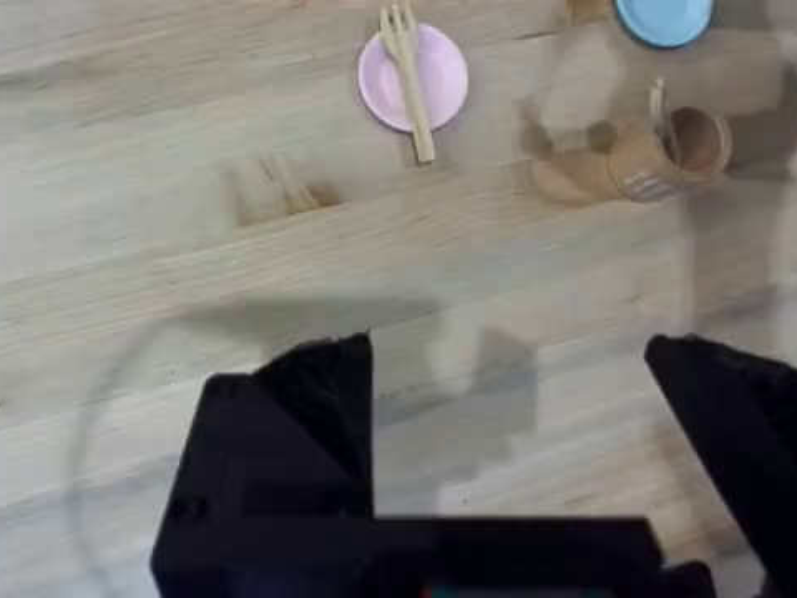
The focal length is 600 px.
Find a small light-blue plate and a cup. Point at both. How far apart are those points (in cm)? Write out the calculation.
Small light-blue plate: pixel (668, 24), depth ~ 46.3 cm
Cup: pixel (661, 168), depth ~ 40.3 cm
Gap in the image plane ~ 12.9 cm
Depth gap = 46.3 - 40.3 = 6.0 cm
Distance = sqrt(gap in the image plane**2 + depth gap**2) = sqrt(12.9**2 + 6.0**2) = 14.2 cm
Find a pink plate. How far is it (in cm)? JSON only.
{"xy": [439, 58], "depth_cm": 43.5}
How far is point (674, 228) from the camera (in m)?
0.46
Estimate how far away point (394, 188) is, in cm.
43.2
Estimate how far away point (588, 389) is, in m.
0.44
